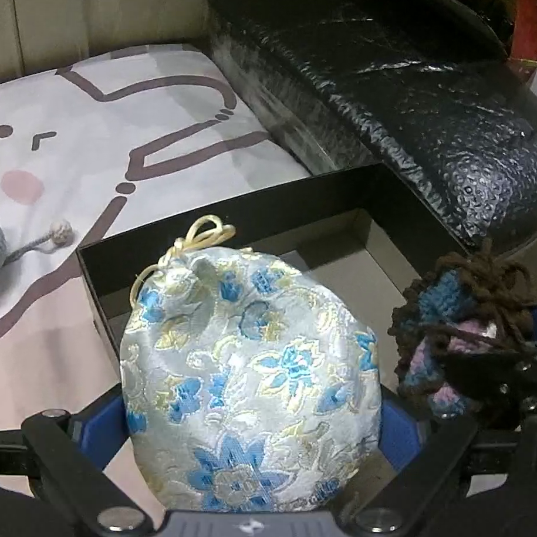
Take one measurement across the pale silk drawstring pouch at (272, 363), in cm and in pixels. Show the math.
Real span ≈ 7.7 cm
Endpoints: (120, 363), (377, 363)
Span in pixels = 377 - 120 = 257 px
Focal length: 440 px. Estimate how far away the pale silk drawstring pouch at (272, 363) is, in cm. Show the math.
Distance from the camera = focal length * real span / span in pixels = 440 * 7.7 / 257 = 13.2 cm
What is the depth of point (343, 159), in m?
0.304
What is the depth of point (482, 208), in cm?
25.7
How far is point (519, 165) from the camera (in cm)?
28.2
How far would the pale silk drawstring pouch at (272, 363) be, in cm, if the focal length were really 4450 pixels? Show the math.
Distance from the camera = focal length * real span / span in pixels = 4450 * 7.7 / 257 = 133.3 cm
